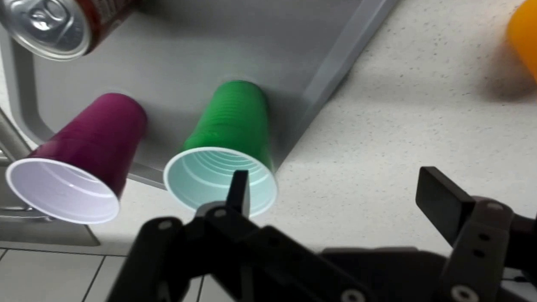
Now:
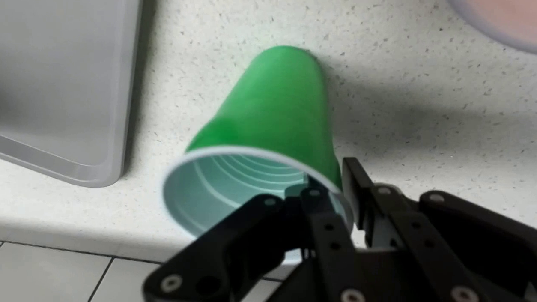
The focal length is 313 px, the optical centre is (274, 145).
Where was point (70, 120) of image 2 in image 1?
hidden
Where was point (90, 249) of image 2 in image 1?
hidden
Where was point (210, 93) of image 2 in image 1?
[344, 140]
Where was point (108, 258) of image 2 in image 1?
hidden
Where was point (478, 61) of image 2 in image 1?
[522, 120]
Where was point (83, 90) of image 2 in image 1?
hidden
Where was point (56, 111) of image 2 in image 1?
hidden
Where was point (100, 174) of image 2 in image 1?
hidden
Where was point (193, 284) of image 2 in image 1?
on the gripper
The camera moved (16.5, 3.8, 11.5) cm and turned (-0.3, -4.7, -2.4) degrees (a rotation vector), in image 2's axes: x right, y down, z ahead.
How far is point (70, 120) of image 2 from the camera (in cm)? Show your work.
In image 1: hidden, so can't triangulate
Depth ≈ 29.4 cm
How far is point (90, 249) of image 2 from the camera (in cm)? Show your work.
In image 1: hidden, so can't triangulate
Depth ≈ 49.8 cm
